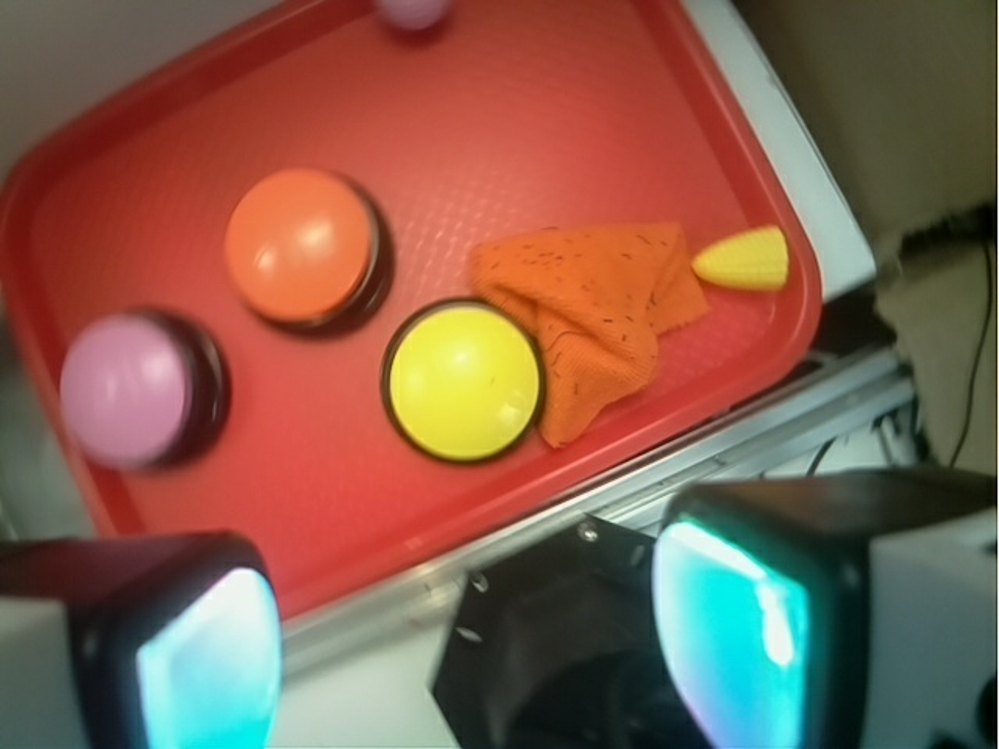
Compute the depth of the yellow dome button at pixel <462, 383> in camera coordinates. Measure in cm. Just the number. Answer: 23.9
Does the yellow dome button at pixel <462, 383> have a width larger than 10 centimeters? Return a boolean. Answer: False
distance from the yellow dome button at pixel <462, 383> to the orange cloth at pixel <595, 292>, in cm? Just the number. Answer: 7.4
